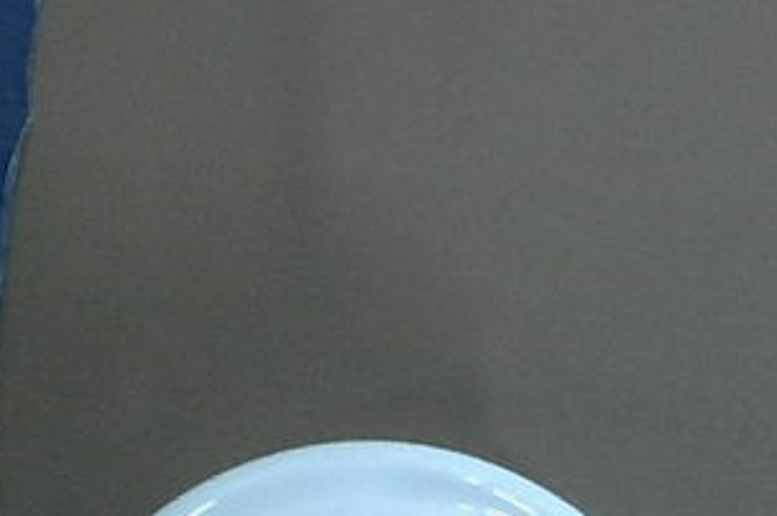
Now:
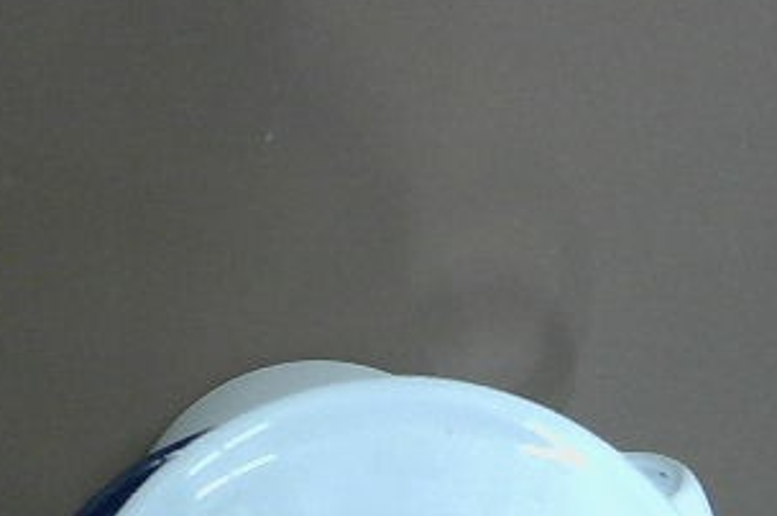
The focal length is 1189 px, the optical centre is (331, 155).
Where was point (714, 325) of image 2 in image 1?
out of view
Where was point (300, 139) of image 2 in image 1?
out of view
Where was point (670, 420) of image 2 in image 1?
out of view
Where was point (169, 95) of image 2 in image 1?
out of view
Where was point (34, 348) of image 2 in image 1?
out of view
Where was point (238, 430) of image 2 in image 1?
out of view
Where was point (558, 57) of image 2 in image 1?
out of view
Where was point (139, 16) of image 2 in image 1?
out of view
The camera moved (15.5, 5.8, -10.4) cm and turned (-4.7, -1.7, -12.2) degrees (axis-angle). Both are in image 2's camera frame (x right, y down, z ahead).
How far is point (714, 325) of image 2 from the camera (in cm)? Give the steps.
In image 1: out of view, so can't triangulate
Estimated depth: about 29.7 cm
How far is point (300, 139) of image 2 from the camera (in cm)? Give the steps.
In image 1: out of view, so can't triangulate
Estimated depth: about 29.8 cm
